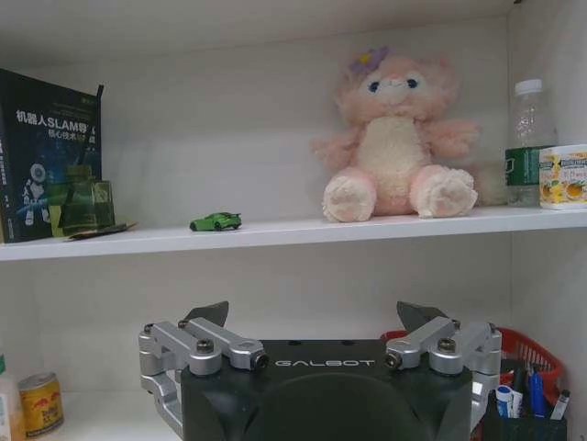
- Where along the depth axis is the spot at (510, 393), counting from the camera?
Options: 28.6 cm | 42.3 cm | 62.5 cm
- 42.3 cm
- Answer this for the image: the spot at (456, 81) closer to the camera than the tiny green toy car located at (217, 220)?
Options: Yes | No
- No
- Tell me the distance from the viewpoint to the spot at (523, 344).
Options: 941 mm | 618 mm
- 618 mm
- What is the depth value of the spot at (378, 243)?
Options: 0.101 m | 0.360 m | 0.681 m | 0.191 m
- 0.681 m
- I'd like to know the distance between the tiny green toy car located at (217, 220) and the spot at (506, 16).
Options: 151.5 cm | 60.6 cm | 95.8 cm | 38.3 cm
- 60.6 cm
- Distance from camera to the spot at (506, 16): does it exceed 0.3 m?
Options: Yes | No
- Yes
